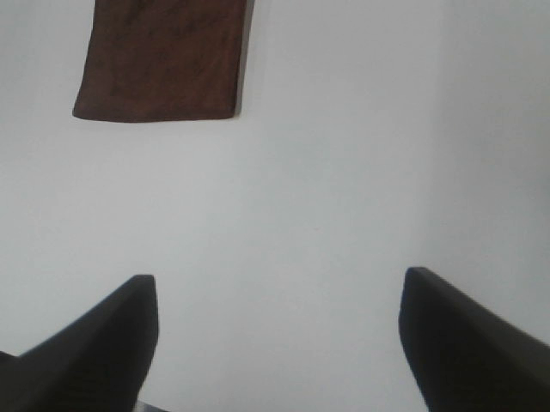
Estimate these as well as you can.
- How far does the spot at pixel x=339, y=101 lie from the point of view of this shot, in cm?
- about 32.6 centimeters
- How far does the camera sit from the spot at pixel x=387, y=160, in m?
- about 0.308 meters
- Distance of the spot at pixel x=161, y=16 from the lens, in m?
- about 0.369 meters
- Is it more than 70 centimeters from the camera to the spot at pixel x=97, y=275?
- nope
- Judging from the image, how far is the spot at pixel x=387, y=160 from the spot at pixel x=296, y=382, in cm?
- about 17.0 centimeters
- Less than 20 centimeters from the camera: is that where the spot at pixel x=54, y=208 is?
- nope
